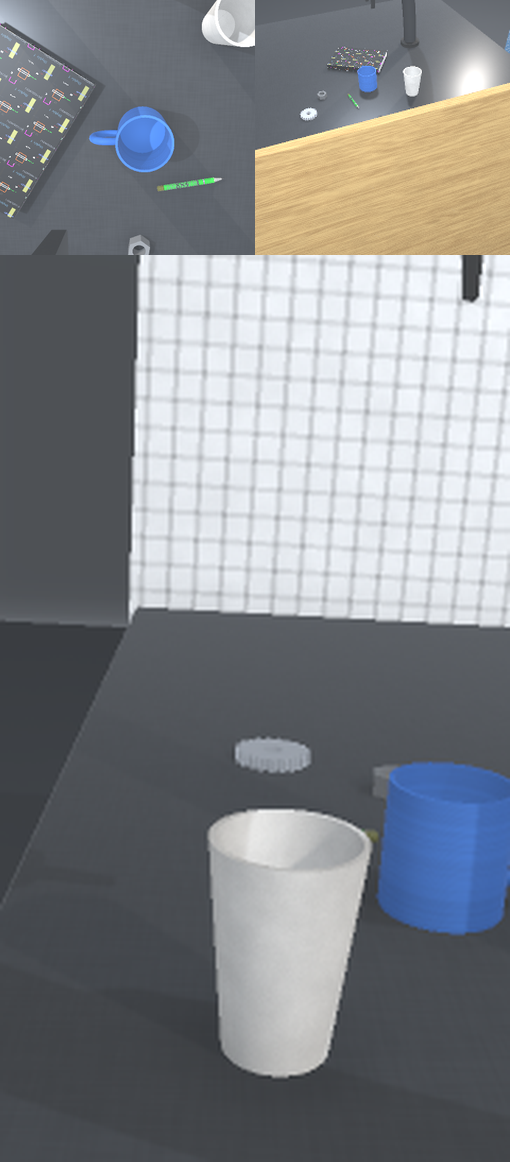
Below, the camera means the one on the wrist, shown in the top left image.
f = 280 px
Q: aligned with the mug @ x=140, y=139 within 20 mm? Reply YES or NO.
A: NO
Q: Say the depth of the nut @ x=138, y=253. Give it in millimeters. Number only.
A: 458
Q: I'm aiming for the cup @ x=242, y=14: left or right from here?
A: right
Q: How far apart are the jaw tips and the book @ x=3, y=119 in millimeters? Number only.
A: 360
